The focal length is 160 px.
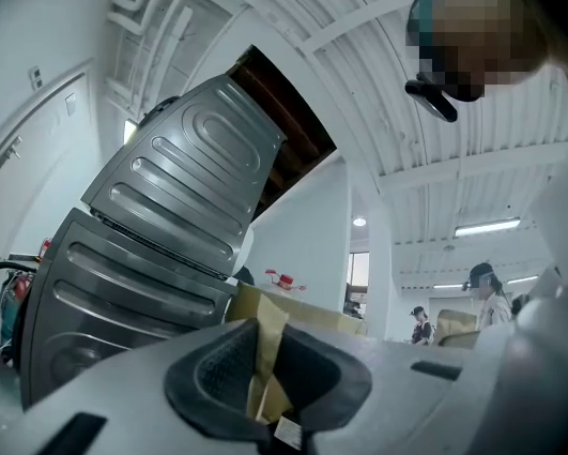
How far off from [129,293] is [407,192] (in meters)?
3.00

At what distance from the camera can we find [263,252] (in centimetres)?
173.9

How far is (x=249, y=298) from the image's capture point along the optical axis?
0.69m

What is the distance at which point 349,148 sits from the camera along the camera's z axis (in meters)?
1.56

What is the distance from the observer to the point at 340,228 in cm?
132.8

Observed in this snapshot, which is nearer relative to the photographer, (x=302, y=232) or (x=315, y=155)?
(x=302, y=232)

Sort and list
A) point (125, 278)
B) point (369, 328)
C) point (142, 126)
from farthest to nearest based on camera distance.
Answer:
point (369, 328)
point (142, 126)
point (125, 278)

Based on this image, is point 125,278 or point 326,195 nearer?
point 125,278

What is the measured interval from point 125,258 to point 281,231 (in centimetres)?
152.0

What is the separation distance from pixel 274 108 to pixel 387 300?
225.8cm

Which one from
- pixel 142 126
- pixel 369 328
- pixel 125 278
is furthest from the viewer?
pixel 369 328

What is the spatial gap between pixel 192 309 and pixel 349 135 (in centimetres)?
178.6

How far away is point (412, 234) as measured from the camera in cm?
300.0

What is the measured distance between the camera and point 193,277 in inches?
15.42

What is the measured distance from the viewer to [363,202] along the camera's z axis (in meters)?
2.27

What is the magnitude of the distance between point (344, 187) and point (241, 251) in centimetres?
133.2

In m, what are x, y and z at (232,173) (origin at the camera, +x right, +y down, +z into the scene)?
(-0.181, -0.196, 0.553)

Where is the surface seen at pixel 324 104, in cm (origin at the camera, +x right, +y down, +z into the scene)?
(37.0, -106.2, 123.2)

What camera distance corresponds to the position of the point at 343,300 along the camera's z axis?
1053 mm

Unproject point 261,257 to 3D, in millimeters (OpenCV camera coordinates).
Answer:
(-241, 325, 1714)

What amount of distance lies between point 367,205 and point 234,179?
7.007ft

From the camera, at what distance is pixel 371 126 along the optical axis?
5.019ft

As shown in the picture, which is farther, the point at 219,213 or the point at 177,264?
the point at 219,213
